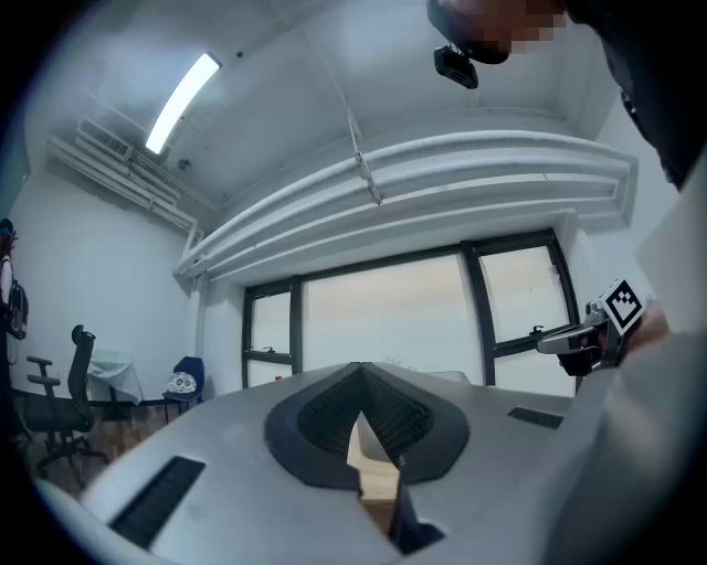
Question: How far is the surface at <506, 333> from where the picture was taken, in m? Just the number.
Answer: 0.962

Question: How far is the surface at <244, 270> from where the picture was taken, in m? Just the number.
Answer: 1.732

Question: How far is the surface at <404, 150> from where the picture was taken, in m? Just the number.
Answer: 0.709

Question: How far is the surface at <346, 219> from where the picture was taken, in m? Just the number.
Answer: 1.254

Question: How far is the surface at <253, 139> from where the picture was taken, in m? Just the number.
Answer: 1.384

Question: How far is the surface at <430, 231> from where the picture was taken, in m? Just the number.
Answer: 1.070

